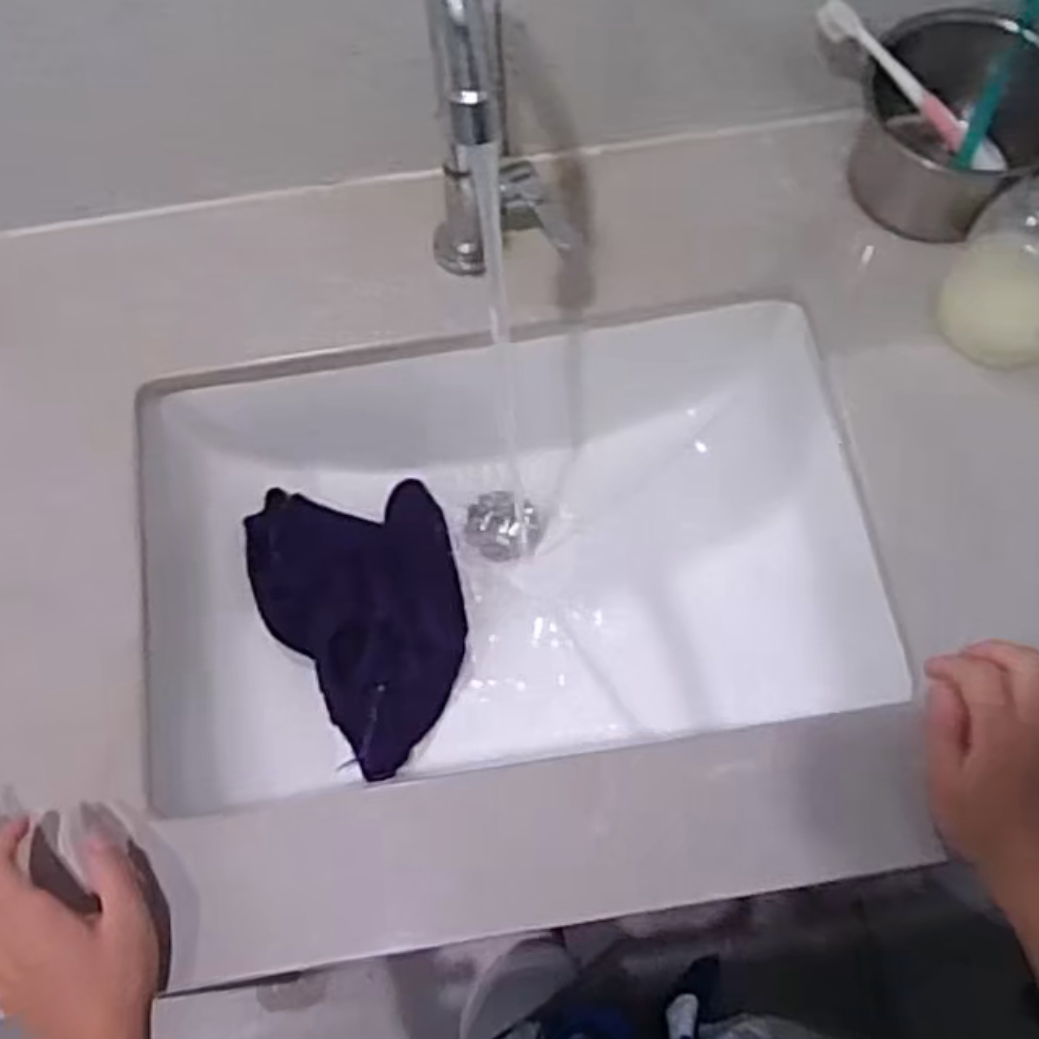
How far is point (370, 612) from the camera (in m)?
0.750
